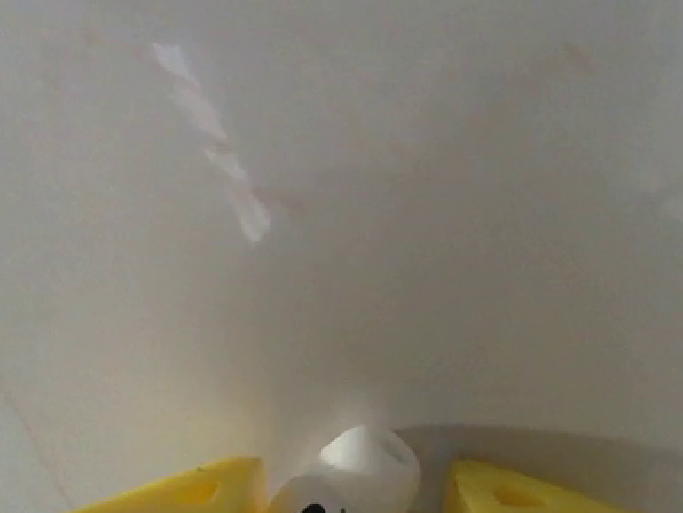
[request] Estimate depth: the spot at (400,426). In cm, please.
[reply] 9.1 cm
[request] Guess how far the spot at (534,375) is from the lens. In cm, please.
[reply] 8.5 cm
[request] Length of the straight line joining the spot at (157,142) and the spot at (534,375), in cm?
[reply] 5.4 cm
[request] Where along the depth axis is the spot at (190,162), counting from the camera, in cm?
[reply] 8.5 cm
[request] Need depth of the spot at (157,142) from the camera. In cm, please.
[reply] 8.5 cm
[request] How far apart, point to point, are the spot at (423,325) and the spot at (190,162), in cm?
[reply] 3.5 cm
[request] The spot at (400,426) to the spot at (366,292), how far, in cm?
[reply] 1.9 cm
